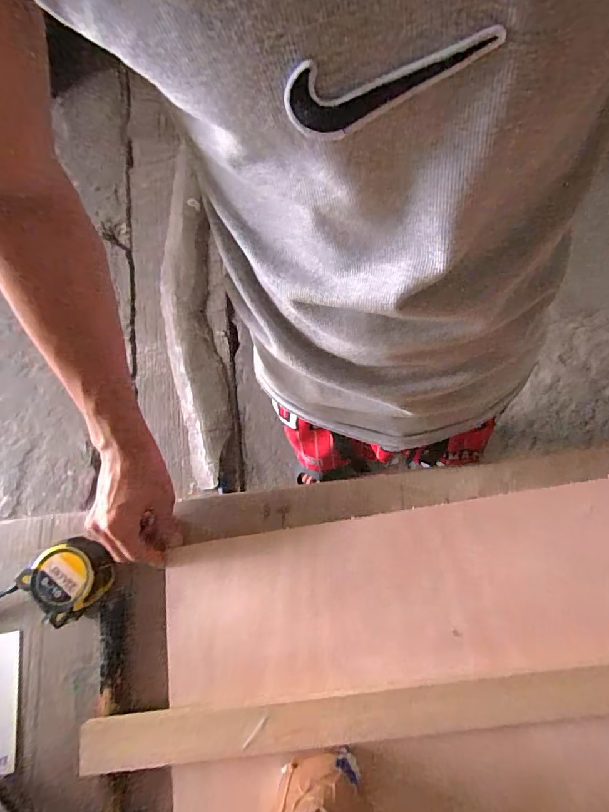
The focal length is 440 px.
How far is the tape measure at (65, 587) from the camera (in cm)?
42.8
